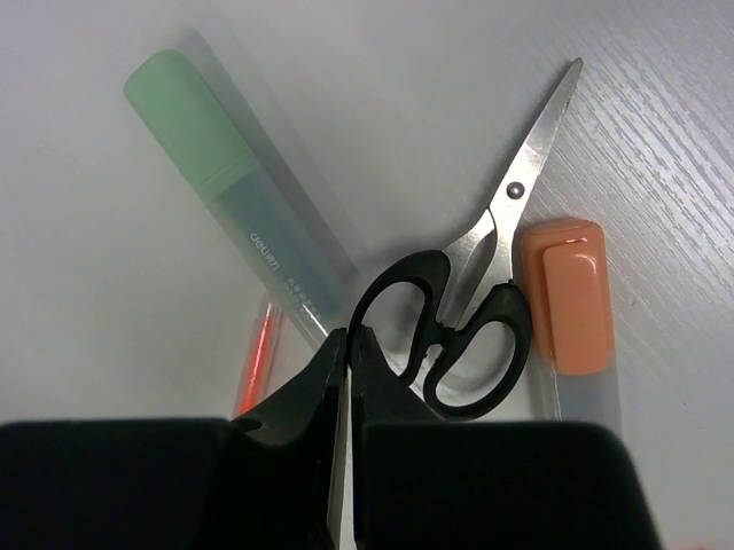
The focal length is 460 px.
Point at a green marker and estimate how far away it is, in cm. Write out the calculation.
Pixel: (166, 91)
Edge pixels: (215, 214), (267, 177)
Span in the image = sqrt((267 - 215)^2 + (214 - 177)^2) = 64 px
True span: about 2.1 cm
Distance from the camera = focal length * true span / span in the image = 460 * 2.1 / 64 = 15.1 cm
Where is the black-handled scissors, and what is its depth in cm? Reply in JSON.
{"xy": [437, 272], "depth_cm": 14.0}
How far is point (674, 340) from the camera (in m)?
0.14
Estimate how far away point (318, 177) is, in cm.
15.0
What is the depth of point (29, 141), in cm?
17.0
